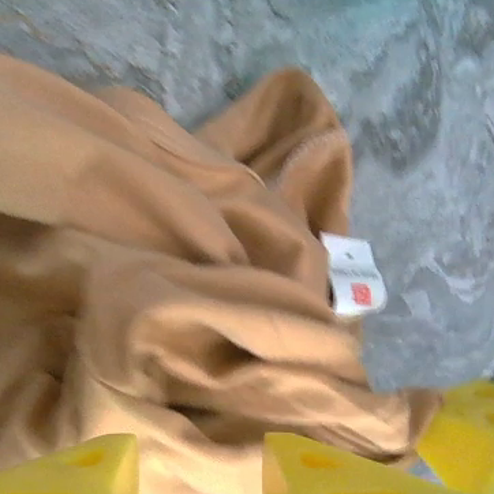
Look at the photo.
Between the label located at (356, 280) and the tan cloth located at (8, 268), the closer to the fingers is the tan cloth.
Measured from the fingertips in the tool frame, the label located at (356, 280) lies 6.5 cm to the right, 3.0 cm down and 12.8 cm forward.
